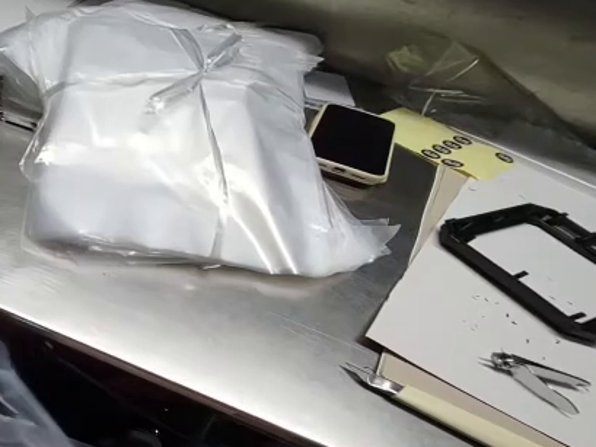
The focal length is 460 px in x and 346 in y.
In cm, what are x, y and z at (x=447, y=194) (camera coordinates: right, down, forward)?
(11.3, -2.6, 51.3)

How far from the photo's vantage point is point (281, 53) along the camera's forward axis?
51.3cm

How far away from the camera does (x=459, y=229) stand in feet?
1.464

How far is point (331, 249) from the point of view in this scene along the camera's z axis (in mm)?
347

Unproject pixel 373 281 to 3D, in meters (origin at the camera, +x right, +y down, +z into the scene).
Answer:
(0.048, 0.053, 0.367)

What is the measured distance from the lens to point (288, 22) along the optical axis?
2.072ft

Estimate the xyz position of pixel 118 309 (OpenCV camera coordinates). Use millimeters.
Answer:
(-90, 59, 247)

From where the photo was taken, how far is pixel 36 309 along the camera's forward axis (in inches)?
8.67

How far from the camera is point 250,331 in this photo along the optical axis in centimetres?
27.7

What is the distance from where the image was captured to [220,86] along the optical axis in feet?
1.319

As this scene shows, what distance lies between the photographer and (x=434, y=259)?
1.374ft

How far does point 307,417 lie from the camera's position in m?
0.244

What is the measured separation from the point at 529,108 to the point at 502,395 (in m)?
0.498
